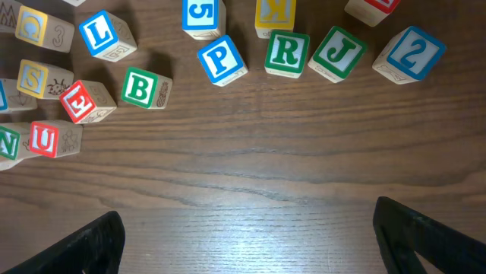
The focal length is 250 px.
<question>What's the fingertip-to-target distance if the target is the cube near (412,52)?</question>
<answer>17.6 centimetres</answer>
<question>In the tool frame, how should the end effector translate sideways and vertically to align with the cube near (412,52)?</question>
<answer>12.3 centimetres right / 5.2 centimetres up</answer>
